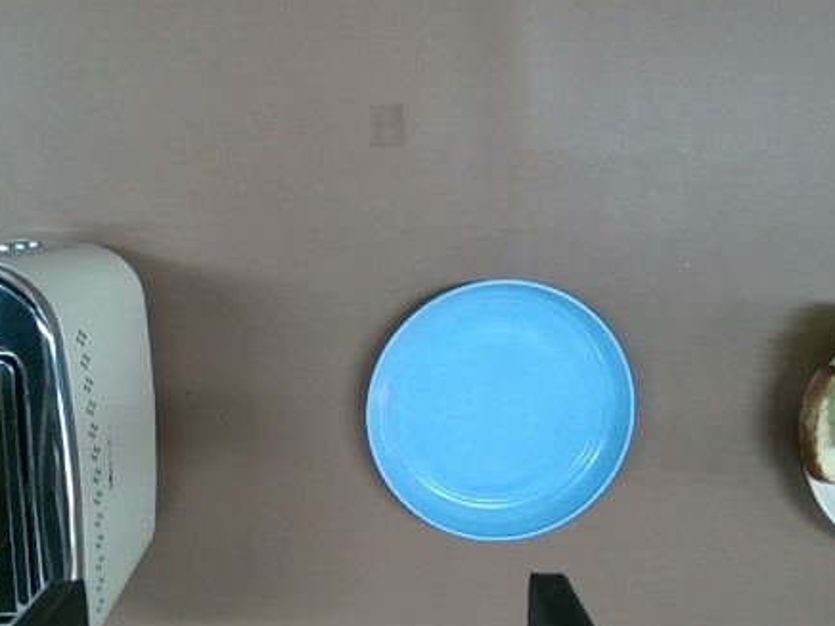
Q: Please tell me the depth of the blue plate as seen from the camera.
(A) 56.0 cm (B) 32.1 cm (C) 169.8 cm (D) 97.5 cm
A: (A) 56.0 cm
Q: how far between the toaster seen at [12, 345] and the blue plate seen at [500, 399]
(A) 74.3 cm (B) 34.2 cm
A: (B) 34.2 cm
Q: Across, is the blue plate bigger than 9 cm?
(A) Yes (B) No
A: (A) Yes
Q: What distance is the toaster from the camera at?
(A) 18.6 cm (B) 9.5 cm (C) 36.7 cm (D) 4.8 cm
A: (C) 36.7 cm
